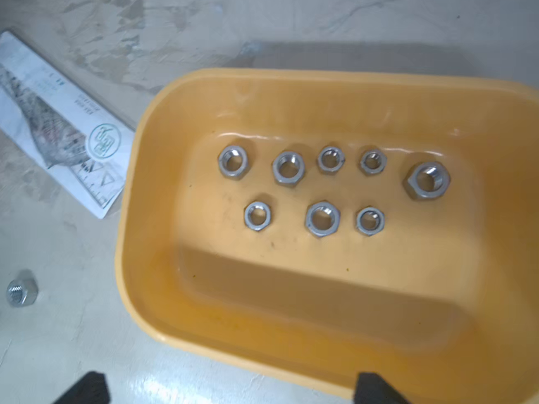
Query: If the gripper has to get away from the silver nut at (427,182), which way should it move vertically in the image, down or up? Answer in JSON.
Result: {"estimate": "down"}
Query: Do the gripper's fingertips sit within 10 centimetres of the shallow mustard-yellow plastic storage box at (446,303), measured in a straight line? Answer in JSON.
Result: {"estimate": false}
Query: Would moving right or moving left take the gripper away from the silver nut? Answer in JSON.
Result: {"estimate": "left"}
